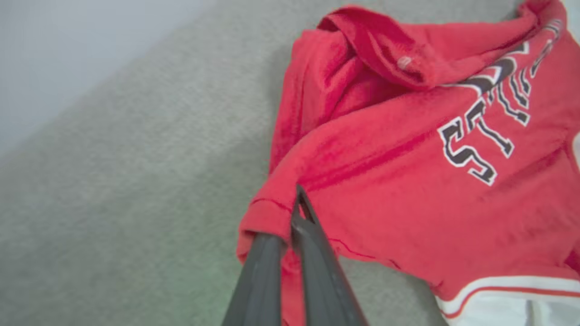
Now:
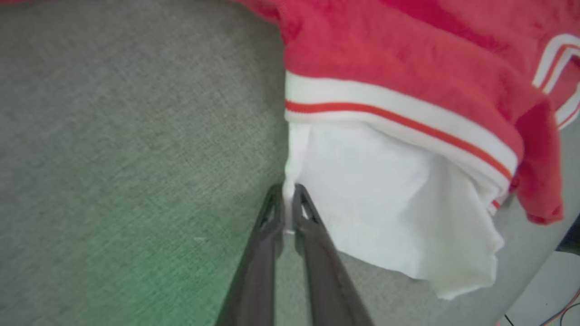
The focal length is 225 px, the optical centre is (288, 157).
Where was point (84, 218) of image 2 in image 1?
out of view
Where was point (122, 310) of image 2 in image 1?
out of view
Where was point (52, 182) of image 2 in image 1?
out of view
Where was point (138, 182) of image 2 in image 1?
out of view
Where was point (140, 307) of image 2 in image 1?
out of view
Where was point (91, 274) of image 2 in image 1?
out of view
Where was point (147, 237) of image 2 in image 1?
out of view
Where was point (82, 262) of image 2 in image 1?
out of view
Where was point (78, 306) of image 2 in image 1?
out of view
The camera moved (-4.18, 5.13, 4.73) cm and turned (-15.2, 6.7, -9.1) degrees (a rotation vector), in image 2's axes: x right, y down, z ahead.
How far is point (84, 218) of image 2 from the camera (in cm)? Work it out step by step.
In image 1: out of view, so can't triangulate
Estimated depth ≈ 9.3 cm
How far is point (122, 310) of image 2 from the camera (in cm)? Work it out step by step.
In image 1: out of view, so can't triangulate
Estimated depth ≈ 10.0 cm
